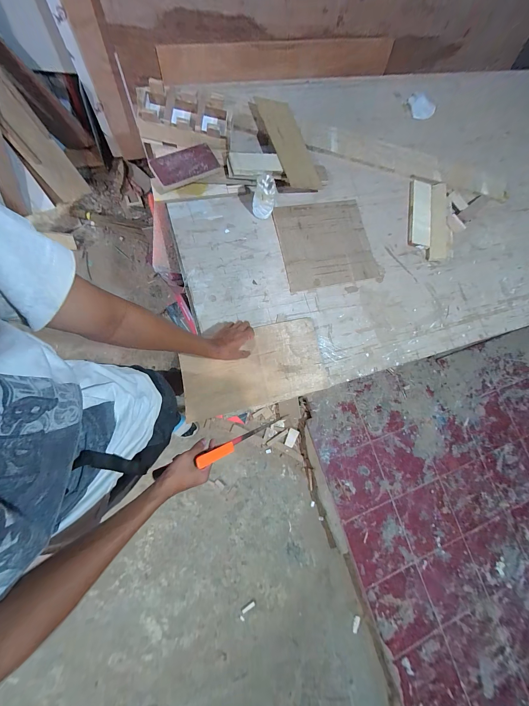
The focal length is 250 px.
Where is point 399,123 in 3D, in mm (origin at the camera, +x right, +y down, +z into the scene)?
(533, -904, 990)

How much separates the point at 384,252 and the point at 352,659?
1802 mm

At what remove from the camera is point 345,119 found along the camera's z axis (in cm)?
95.3

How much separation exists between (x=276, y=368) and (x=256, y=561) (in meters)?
1.10

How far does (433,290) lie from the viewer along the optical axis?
870 millimetres

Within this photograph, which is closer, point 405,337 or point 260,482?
point 405,337

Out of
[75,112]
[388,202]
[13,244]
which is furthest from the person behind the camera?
[75,112]

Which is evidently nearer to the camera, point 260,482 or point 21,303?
point 21,303

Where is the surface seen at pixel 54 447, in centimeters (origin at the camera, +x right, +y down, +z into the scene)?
(-23.3, 10.4, 27.8)

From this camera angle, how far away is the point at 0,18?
950 mm

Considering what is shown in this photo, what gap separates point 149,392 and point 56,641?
139.4cm

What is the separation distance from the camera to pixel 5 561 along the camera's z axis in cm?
23.5

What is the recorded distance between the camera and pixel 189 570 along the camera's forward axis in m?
1.19

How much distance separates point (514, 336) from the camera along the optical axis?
1.55 m

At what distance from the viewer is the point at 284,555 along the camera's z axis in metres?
1.26

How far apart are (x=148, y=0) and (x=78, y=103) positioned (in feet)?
1.90

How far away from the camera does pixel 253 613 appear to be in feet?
3.87

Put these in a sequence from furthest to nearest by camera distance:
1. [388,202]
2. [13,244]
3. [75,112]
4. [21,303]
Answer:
[75,112] > [388,202] > [21,303] > [13,244]

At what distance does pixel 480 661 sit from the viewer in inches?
44.58

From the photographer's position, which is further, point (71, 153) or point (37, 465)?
point (71, 153)

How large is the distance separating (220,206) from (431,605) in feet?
6.26

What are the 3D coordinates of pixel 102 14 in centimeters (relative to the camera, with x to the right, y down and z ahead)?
(-57.2, -119.1, 88.4)

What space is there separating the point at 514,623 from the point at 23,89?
329.4 cm
